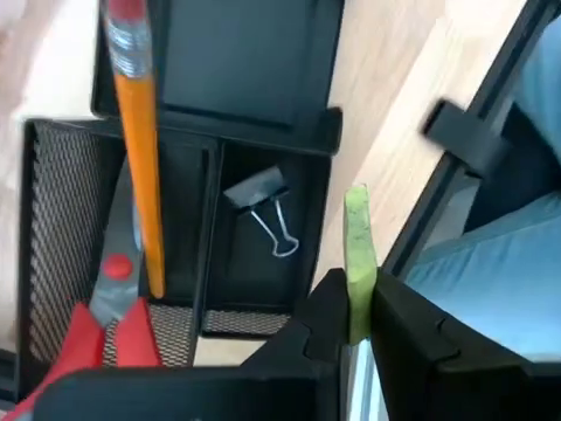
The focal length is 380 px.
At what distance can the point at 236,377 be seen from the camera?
0.116 feet

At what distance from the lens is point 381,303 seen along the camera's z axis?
8.2 cm

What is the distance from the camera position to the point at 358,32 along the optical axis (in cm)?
20.6

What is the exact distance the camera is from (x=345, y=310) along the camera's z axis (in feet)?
0.254

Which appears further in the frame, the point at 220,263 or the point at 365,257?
the point at 220,263

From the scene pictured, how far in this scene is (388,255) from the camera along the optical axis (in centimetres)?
23.6

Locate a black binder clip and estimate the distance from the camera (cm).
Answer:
(264, 204), 22.3 cm

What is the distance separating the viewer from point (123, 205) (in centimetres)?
20.4

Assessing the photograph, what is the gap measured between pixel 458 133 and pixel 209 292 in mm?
176

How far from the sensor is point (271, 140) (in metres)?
0.210

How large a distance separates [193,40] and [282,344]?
0.180 m

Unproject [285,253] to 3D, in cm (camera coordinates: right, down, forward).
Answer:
(0.4, 2.6, 23.1)

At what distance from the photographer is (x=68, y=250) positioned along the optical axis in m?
0.217

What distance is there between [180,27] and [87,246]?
127 millimetres

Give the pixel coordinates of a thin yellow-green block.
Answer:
(358, 250)

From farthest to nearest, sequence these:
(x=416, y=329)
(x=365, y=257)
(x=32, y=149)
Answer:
1. (x=32, y=149)
2. (x=365, y=257)
3. (x=416, y=329)

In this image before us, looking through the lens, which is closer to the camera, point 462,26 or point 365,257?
point 365,257

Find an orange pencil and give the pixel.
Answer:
(136, 152)

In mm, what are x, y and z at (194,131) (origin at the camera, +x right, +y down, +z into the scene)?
(-45, -41, 205)

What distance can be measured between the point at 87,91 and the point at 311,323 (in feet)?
0.603
